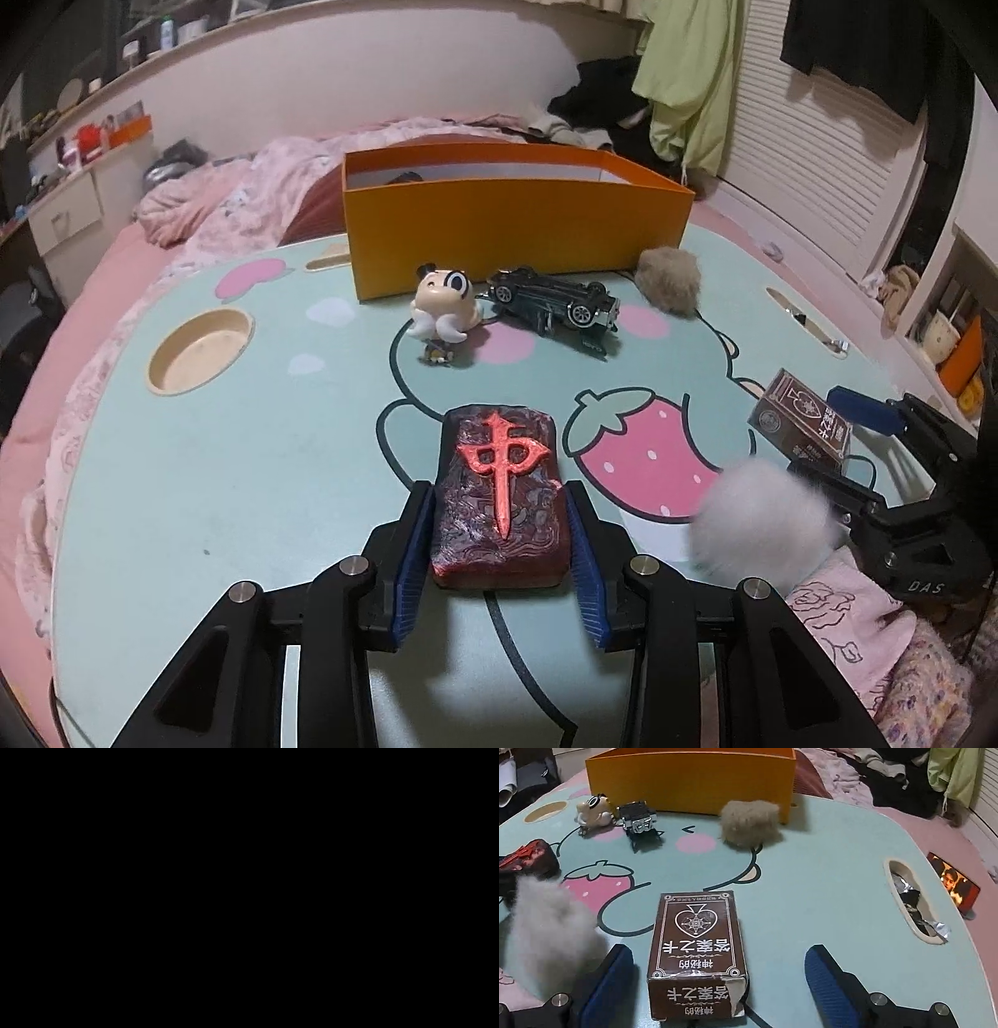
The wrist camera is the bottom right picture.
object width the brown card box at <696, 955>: 1.5 inches
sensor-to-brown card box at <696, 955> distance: 3.7 inches
